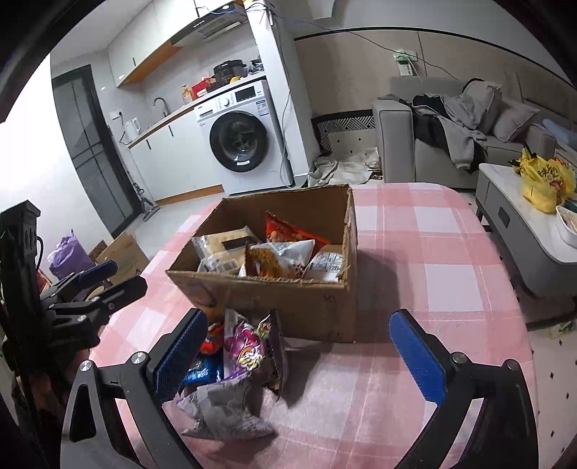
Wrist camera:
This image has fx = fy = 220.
Between the grey crumpled bag at pixel column 225, row 410 and the purple candy bag at pixel column 245, row 346, the more distant from the lens is the purple candy bag.
The estimated depth of the surface at column 315, row 357 from the camera is 25cm.
The estimated depth of the surface at column 446, row 284 from the camera is 28cm.
The distance from the camera to the surface at column 322, row 415 comes out to 19cm.
The surface at column 237, row 207 sits 37cm from the camera.
The range from the camera to the surface at column 386, row 398 is 19cm.
In this image, the depth of the surface at column 267, row 412 is roughly 21cm.
The actual distance between the grey crumpled bag at pixel column 225, row 410 and the surface at column 237, row 207 is close to 31cm.
